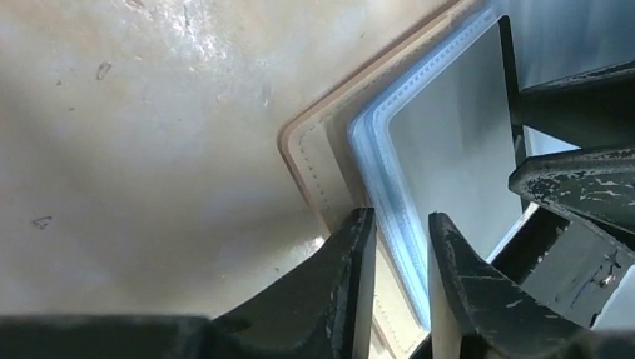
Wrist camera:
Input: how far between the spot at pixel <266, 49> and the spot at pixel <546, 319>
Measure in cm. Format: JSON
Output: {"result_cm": 7.7}
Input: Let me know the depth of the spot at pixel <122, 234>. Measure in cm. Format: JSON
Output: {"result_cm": 11.3}
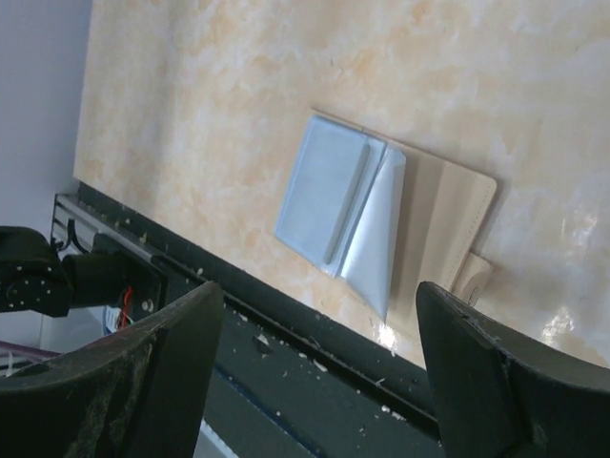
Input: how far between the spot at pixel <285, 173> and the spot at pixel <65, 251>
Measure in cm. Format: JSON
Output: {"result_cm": 51.2}
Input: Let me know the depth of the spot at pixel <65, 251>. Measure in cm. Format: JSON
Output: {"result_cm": 67.8}
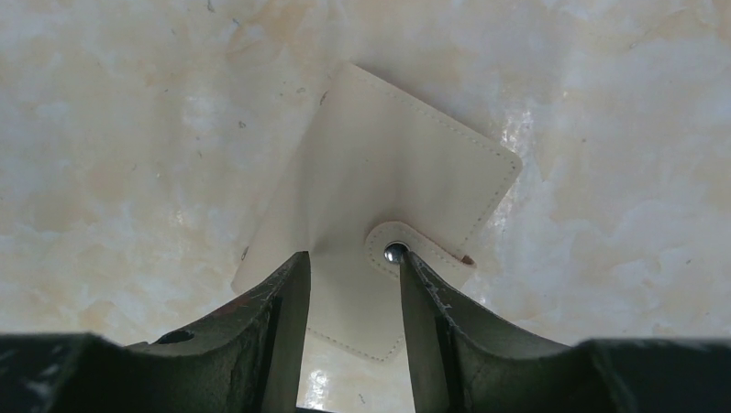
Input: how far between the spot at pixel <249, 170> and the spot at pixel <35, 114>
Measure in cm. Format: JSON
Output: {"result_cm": 9.5}
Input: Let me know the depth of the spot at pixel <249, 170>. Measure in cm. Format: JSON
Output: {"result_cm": 16.7}
